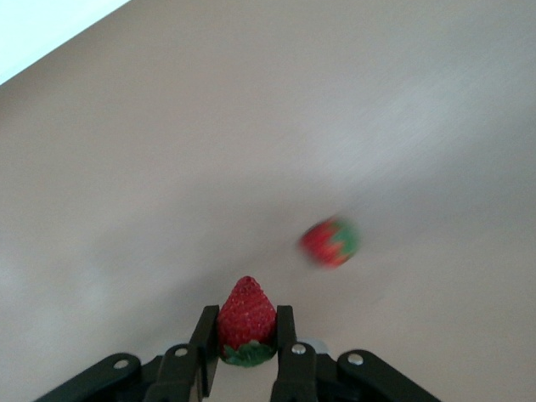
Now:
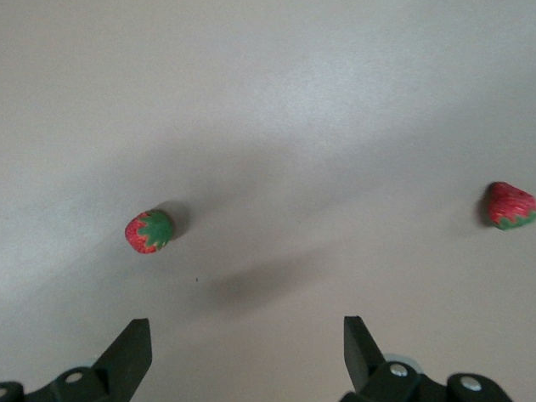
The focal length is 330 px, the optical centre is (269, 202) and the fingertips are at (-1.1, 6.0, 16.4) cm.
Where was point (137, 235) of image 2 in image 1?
[331, 241]
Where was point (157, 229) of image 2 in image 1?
[349, 237]
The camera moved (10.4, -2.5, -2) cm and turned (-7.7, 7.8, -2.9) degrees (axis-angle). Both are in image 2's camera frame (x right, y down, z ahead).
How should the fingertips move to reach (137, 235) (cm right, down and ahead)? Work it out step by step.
Same point in image 1: (331, 241)
Lens distortion: small
With the camera's turn undone = (331, 241) rotated by (7.7, -7.8, 2.9) degrees = (284, 198)
Shift in x = 284 - 137 = 147 px
Pixels from centre = 284 - 269 = 15 px
Depth = (focal length * move right - pixels from centre * move ahead) / shift = (330 * 10.4 - 15 * (-2)) / 147 = (3432 - (-30)) / 147 = 3462 / 147 = 23.6 cm
Right of the camera = (x - centre x) * depth / focal length = (137 - 269) * 23.6 / 330 = -9.4 cm
Down from the camera = (y - centre y) * depth / focal length = (235 - 202) * 23.6 / 330 = 2.4 cm
Offset = (right, down, depth) - fingertips = (-9.4, 2.4, 23.6) - (-1.1, 6.0, 16.4) = (-8.3, -3.6, 7.2) cm
Would the fingertips close on that exact spot? no
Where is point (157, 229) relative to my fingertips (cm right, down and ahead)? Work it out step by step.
Same point in image 1: (349, 237)
Lens distortion: small
With the camera's turn undone = (349, 237) rotated by (7.7, -7.8, 2.9) degrees = (302, 195)
Shift in x = 302 - 157 = 145 px
Pixels from centre = 302 - 269 = 33 px
Depth = (focal length * move right - pixels from centre * move ahead) / shift = (330 * 10.4 - 33 * (-2)) / 145 = (3432 - (-66)) / 145 = 3498 / 145 = 24.1 cm
Right of the camera = (x - centre x) * depth / focal length = (157 - 269) * 24.1 / 330 = -8.2 cm
Down from the camera = (y - centre y) * depth / focal length = (229 - 202) * 24.1 / 330 = 2.0 cm
Offset = (right, down, depth) - fingertips = (-8.2, 2.0, 24.1) - (-1.1, 6.0, 16.4) = (-7.1, -4.0, 7.7) cm
Would the fingertips close on that exact spot? no
